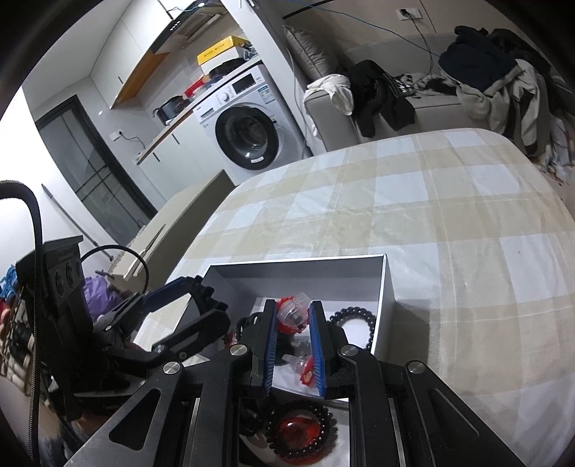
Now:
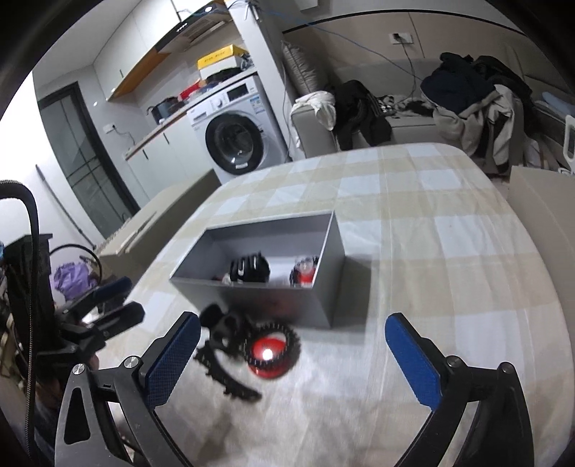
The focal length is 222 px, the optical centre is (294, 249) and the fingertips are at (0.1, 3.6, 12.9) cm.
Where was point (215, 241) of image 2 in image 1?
[226, 278]
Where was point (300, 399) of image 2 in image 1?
out of view
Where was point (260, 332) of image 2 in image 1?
[286, 411]
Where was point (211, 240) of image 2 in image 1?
[221, 277]
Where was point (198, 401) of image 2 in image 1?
out of view
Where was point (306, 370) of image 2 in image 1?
[344, 459]
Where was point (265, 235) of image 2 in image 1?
[295, 276]
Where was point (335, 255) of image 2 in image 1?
[387, 306]
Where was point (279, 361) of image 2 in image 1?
[313, 452]
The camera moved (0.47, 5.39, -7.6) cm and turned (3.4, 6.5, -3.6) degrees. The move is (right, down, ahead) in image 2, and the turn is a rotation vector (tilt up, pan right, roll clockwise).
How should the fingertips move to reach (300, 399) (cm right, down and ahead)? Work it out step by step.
Same point in image 1: out of view, so can't triangulate
Depth: about 15.3 cm
Right of the camera: about 0.5 cm
Down from the camera: about 12.4 cm
Offset = (right, down, depth) - fingertips = (0.5, 12.4, 15.3) - (0.1, 3.6, 12.9) = (0.4, 8.8, 2.4) cm
Would the fingertips close on that exact spot? no
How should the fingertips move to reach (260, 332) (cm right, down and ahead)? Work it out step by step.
Same point in image 1: (286, 411)
Lens distortion: too large to triangulate
Depth: about 21.1 cm
Right of the camera: about -3.4 cm
Down from the camera: about 8.3 cm
Offset = (right, down, depth) - fingertips = (-3.4, 8.3, 21.1) - (0.1, 3.6, 12.9) = (-3.5, 4.7, 8.2) cm
Would the fingertips close on that exact spot? no
